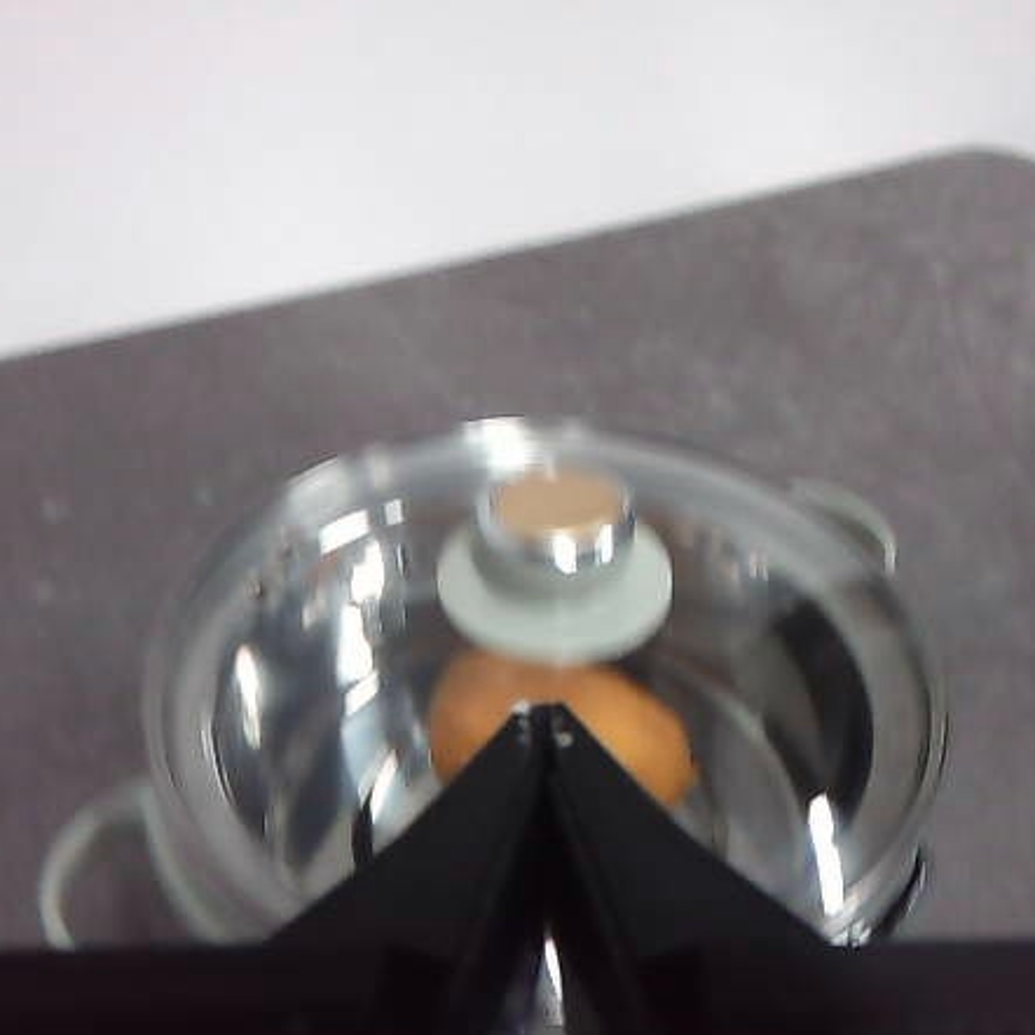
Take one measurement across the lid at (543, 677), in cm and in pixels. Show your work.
True size ≈ 23.7 cm
Opposite edges: (148, 677), (930, 677)
Size in pixels = 930 - 148 = 782 px
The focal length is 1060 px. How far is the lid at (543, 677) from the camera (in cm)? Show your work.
Depth = focal length · true size / size in pixels = 1060 · 23.7 / 782 = 32.1 cm
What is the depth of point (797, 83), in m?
0.901
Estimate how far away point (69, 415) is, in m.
0.678
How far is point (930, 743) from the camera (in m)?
0.306
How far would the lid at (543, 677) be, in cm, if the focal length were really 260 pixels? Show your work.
Depth = focal length · true size / size in pixels = 260 · 23.7 / 782 = 7.9 cm
